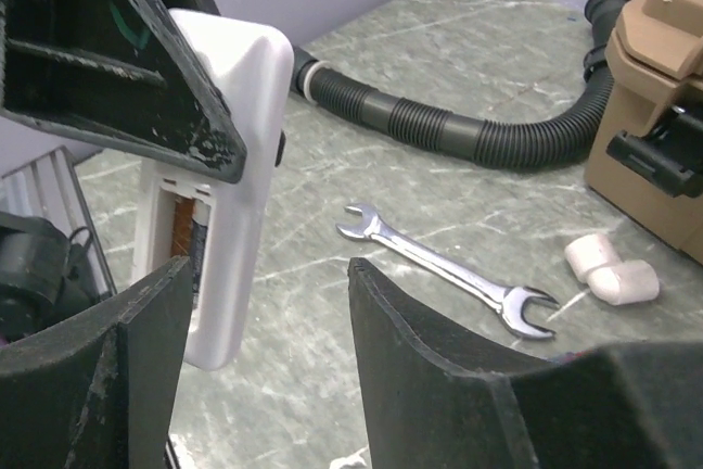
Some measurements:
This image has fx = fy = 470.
Question: So is the wrench left of the fingers, or right of them?
Answer: right

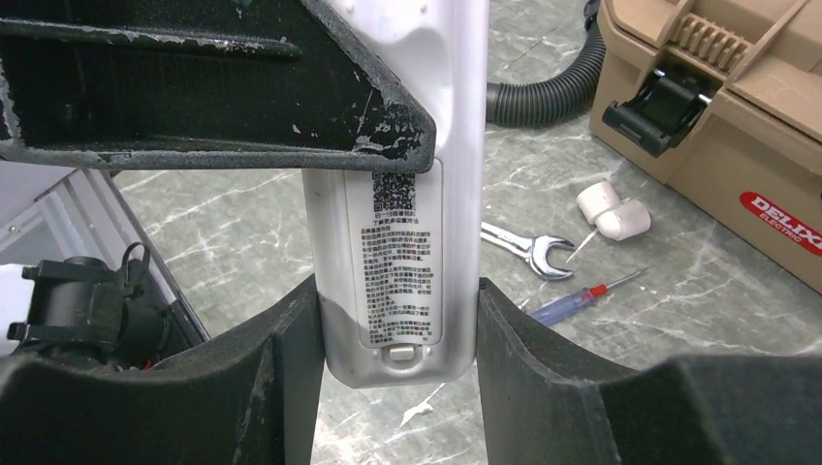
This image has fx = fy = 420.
Question: So is the tan toolbox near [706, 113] left of the fingers, or right of them?
Answer: right

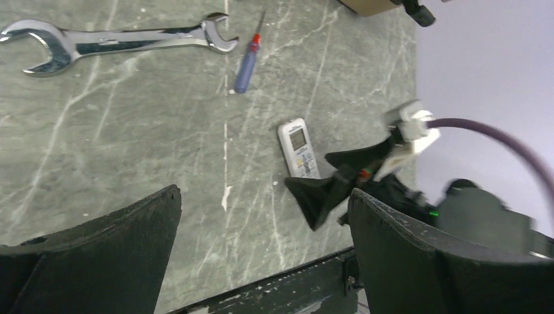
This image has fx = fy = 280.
Question: So is the screwdriver left of the fingers, or right of them?
Answer: left

